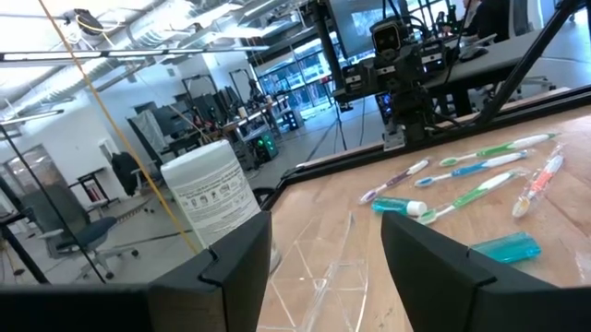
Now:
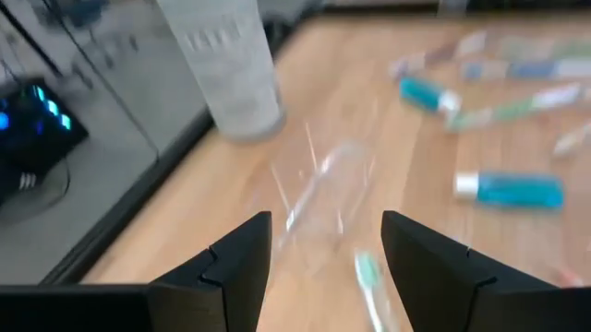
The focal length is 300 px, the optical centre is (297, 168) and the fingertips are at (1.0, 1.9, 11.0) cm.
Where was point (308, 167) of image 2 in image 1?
[310, 289]
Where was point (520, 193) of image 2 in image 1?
[503, 253]
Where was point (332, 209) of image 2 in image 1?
[341, 319]
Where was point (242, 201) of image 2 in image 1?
out of view
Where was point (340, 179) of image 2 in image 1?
[341, 291]
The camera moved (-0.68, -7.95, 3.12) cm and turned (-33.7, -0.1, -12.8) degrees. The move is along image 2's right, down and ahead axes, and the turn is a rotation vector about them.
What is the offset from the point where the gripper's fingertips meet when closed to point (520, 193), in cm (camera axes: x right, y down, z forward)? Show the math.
Same point in image 1: (503, 253)
Lens distortion: small
With the camera's turn undone = (503, 253) rotated by (33.7, 0.1, 12.8) degrees = (494, 116)
Shift in y = 116 - 193 = -77 px
Pixels from centre = 116 - 168 = -52 px
Depth = (focal length * move down - pixels from centre * move ahead) / shift = (300 * (-7.95) - (-52) * 3.12) / (-77) = (-2385 - (-162.24)) / (-77) = -2222.76 / (-77) = 28.9 cm
Right of the camera ≈ 21.8 cm
Down from the camera ≈ 2.4 cm
Offset = (right, down, depth) - fingertips = (21.8, 2.4, 28.9) - (1.0, 1.9, 11.0) = (20.8, 0.5, 17.9) cm
Would the fingertips close on that exact spot? no
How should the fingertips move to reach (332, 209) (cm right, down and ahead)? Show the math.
Same point in image 1: (341, 319)
Lens distortion: small
With the camera's turn undone = (341, 319) rotated by (33.7, 0.1, 12.8) degrees = (325, 138)
Shift in y = 138 - 209 = -71 px
Pixels from centre = 138 - 168 = -30 px
Depth = (focal length * move down - pixels from centre * move ahead) / shift = (300 * (-7.95) - (-30) * 3.12) / (-71) = (-2385 - (-93.6)) / (-71) = -2291.4 / (-71) = 32.3 cm
Right of the camera = (x - centre x) * depth / focal length = (332 - 297) * 32.3 / 300 = 3.8 cm
Down from the camera = (y - centre y) * depth / focal length = (209 - 168) * 32.3 / 300 = 4.4 cm
Offset = (right, down, depth) - fingertips = (3.8, 4.4, 32.3) - (1.0, 1.9, 11.0) = (2.8, 2.5, 21.3) cm
Would the fingertips close on that exact spot? no
